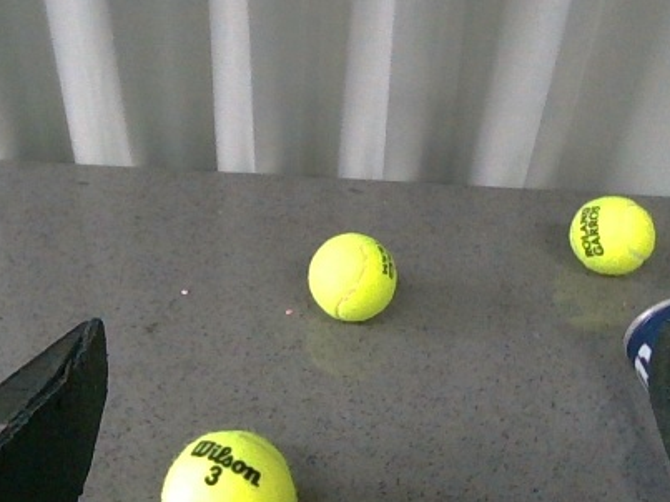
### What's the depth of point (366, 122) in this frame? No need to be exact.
approx. 0.68 m

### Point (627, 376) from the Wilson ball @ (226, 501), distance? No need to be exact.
approx. 0.32 m

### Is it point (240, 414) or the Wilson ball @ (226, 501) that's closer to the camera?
the Wilson ball @ (226, 501)

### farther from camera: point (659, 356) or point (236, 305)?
point (236, 305)

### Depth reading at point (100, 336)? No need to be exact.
approx. 0.10 m

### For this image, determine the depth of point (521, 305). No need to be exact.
approx. 0.55 m

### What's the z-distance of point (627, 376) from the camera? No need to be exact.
approx. 0.50 m

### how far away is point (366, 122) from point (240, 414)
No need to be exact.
approx. 0.35 m

